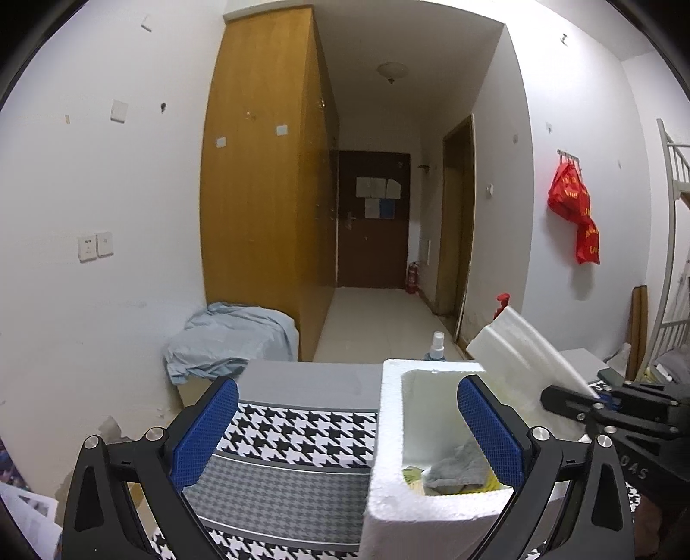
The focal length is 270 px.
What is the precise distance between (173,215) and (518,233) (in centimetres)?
187.8

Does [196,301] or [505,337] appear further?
[196,301]

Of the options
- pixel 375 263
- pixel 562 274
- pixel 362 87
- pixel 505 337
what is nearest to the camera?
pixel 505 337

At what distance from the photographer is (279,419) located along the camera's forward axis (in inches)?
15.10

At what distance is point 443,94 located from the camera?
85.03 inches

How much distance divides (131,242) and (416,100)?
322.0 centimetres

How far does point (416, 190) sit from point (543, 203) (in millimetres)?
2667

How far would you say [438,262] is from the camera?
279.0 centimetres

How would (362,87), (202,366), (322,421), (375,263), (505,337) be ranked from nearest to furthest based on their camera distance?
(505,337) → (322,421) → (202,366) → (362,87) → (375,263)

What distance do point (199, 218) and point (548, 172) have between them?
2002mm

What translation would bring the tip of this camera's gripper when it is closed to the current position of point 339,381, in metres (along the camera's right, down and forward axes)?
(-0.014, 0.122, 0.367)

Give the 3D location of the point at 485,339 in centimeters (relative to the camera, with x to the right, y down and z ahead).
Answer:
(11.0, 3.2, 19.0)

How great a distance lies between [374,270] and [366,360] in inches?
83.83

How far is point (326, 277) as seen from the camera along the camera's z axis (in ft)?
8.98

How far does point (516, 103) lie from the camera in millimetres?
1028

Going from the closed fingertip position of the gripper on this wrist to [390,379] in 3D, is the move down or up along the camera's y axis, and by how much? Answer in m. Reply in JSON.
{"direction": "down", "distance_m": 0.036}

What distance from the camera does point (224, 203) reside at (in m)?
1.28

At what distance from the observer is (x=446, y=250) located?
8.820 feet

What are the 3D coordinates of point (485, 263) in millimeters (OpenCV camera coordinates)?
(1013, -264, 1746)

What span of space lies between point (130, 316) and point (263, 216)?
2.728 feet

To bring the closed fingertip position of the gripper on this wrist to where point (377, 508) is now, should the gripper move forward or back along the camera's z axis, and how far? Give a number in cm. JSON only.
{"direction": "back", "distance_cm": 2.3}

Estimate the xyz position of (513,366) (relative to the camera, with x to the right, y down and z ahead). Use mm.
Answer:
(124, 50, 166)

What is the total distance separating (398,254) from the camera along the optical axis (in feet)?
12.61

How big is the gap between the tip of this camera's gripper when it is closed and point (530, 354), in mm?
136

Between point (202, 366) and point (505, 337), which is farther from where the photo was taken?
point (202, 366)

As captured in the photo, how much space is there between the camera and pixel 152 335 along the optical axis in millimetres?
950

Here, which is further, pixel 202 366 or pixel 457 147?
pixel 457 147
